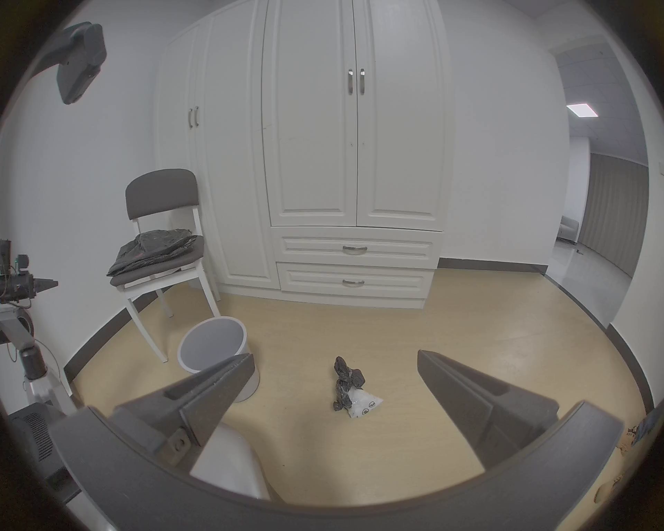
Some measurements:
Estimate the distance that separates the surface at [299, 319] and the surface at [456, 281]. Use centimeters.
113.8
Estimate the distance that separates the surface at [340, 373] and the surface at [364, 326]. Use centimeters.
37.7
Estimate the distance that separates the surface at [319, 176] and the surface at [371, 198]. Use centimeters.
23.7
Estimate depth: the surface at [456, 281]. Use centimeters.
116.7
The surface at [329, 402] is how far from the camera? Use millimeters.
509
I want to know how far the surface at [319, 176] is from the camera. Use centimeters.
69.2
